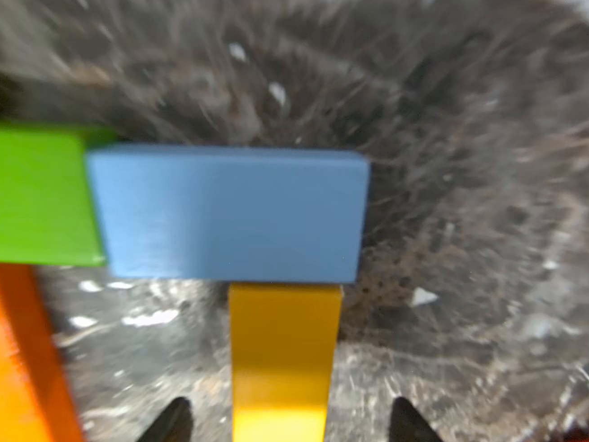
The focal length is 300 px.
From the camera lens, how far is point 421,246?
9.0cm

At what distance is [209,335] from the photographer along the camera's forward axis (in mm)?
98

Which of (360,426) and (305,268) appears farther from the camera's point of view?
(360,426)

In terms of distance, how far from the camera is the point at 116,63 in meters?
0.072

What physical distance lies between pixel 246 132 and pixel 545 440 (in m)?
0.160

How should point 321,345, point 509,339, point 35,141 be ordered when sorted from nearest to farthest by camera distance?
point 35,141 < point 321,345 < point 509,339

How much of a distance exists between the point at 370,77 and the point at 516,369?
107mm

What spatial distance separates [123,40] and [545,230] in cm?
12.1

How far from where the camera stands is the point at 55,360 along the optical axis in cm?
9.6

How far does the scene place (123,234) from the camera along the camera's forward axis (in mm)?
70

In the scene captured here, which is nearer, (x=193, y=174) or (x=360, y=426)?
(x=193, y=174)

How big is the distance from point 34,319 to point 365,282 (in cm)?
10.0

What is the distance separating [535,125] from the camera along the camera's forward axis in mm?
80

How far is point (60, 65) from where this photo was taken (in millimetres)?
71

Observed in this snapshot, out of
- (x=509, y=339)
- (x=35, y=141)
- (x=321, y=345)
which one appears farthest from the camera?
(x=509, y=339)

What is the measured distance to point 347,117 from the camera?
0.255ft

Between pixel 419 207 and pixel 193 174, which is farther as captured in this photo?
pixel 419 207

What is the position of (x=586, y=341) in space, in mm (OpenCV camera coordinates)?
(100, 39, 104)

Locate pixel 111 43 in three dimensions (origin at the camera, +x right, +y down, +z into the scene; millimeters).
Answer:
(-42, -38, 70)

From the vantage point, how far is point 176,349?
100 millimetres

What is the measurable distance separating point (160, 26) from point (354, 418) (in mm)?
131

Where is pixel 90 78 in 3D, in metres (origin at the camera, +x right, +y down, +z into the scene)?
(-0.049, -0.031, 0.072)

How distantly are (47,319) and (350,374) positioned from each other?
0.101 metres
